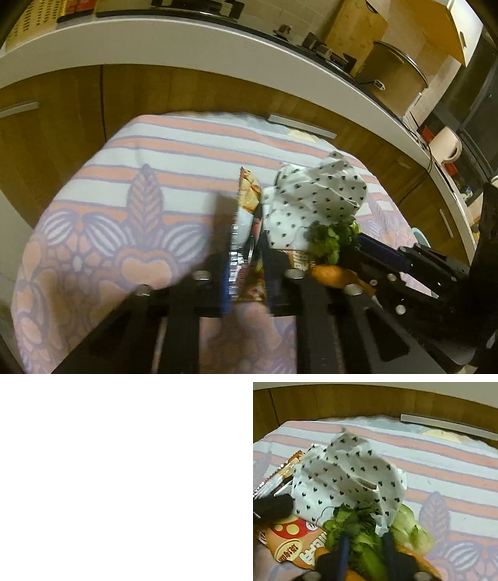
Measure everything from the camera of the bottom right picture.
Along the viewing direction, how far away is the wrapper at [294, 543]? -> 13.7 cm
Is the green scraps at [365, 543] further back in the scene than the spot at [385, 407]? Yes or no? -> no
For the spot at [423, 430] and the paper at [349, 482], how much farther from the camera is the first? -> 11.8 cm
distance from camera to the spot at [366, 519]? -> 12.9 cm
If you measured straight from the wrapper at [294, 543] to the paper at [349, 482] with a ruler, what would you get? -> 6.4 cm
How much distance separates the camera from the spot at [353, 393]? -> 25.8 cm
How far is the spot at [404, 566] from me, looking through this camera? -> 8.6 cm
